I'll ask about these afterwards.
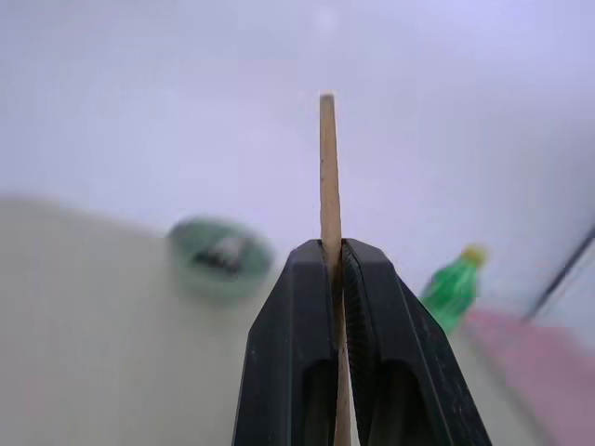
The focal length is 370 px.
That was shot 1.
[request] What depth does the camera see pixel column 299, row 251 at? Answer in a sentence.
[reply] Seen from the camera, pixel column 299, row 251 lies at a depth of 0.084 meters.
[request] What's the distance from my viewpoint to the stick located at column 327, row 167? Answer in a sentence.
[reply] Relative to the camera, the stick located at column 327, row 167 sits at a depth of 0.108 meters.
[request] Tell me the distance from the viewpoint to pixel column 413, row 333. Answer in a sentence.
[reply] The camera is separated from pixel column 413, row 333 by 0.062 meters.
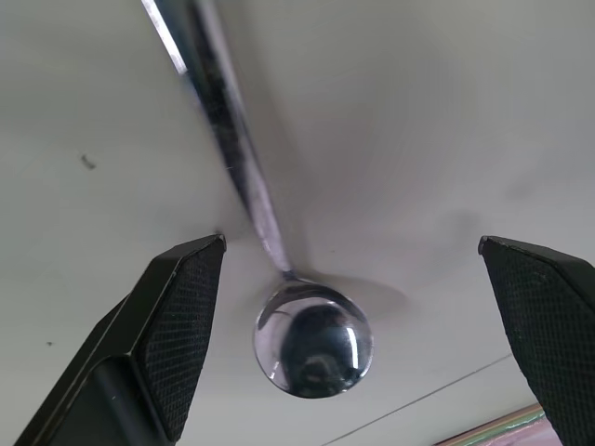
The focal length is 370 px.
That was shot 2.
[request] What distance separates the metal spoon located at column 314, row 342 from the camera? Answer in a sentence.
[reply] The metal spoon located at column 314, row 342 sits 0.102 meters from the camera.
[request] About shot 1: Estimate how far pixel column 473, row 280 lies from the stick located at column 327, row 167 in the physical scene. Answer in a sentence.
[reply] distance from the stick located at column 327, row 167 to pixel column 473, row 280 is roughly 0.425 meters
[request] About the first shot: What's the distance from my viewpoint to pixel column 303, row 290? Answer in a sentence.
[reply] The photo places pixel column 303, row 290 at a depth of 0.069 meters.
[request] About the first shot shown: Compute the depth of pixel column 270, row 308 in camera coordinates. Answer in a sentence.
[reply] Pixel column 270, row 308 lies at roughly 0.069 meters from the camera.
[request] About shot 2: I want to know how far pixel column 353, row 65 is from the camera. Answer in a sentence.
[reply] The distance between the lens and pixel column 353, row 65 is 0.083 meters.
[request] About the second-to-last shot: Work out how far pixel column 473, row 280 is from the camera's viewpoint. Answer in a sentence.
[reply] From where the picture was taken, pixel column 473, row 280 is about 0.465 meters away.
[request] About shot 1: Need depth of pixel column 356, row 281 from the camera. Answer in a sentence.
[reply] Relative to the camera, pixel column 356, row 281 sits at a depth of 0.072 meters.
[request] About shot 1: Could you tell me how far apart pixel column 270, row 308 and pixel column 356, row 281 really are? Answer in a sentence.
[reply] Pixel column 270, row 308 and pixel column 356, row 281 are 0.018 meters apart.
